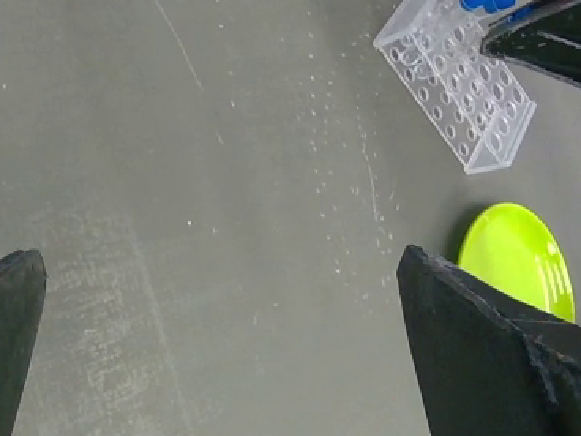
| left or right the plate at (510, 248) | Right |
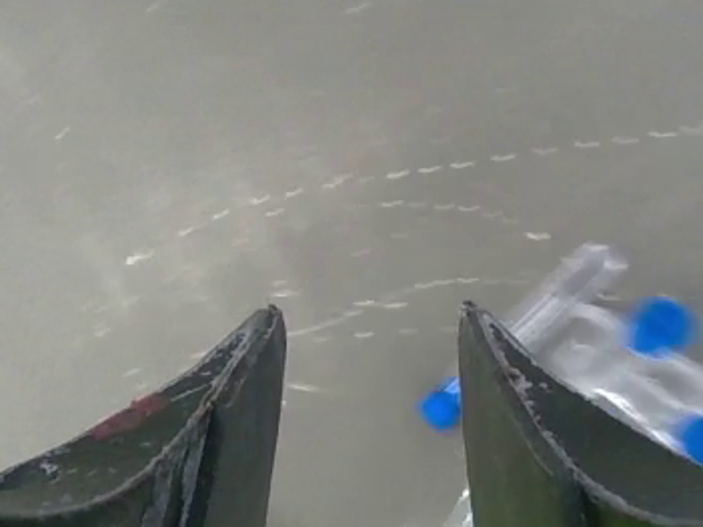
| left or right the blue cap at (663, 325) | Right |
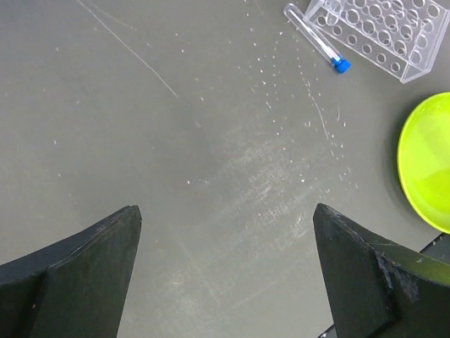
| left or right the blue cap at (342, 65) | Right |
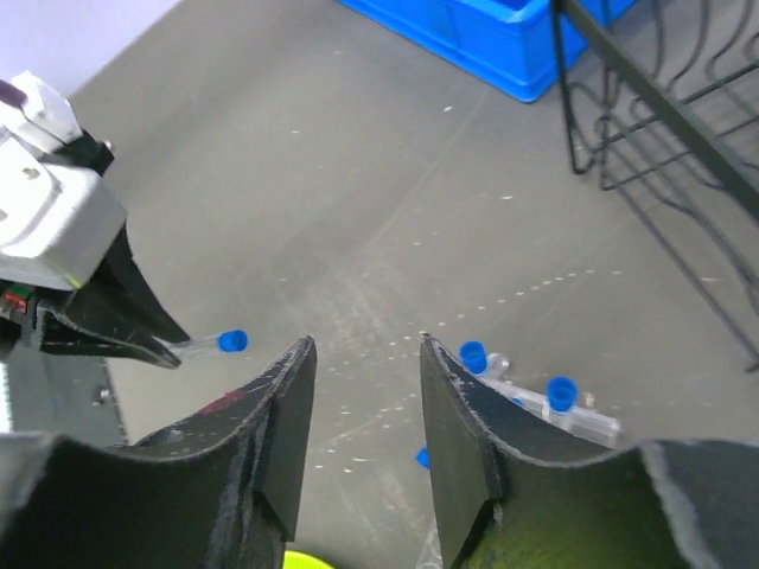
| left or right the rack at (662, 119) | Right |
